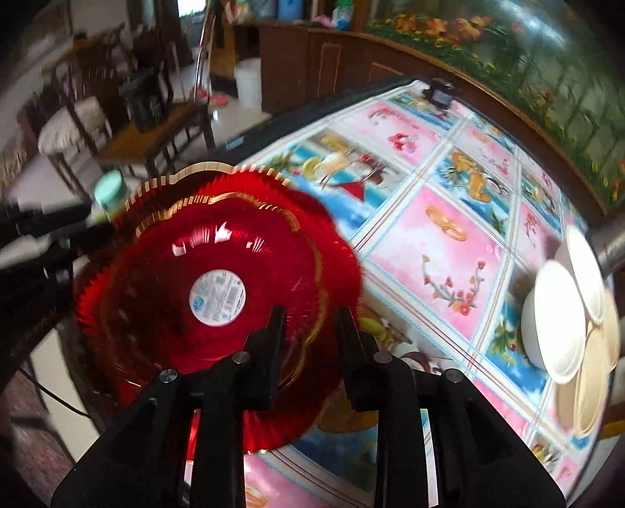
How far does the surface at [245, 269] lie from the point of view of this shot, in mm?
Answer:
180 mm
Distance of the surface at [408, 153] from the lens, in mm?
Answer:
276 mm
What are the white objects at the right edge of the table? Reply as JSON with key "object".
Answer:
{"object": "bowls"}
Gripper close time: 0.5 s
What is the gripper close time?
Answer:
The gripper close time is 0.5 s.
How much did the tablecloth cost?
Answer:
Can't tell from the photo
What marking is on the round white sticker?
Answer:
A barcode and blue print
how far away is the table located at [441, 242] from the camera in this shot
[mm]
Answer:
214 mm
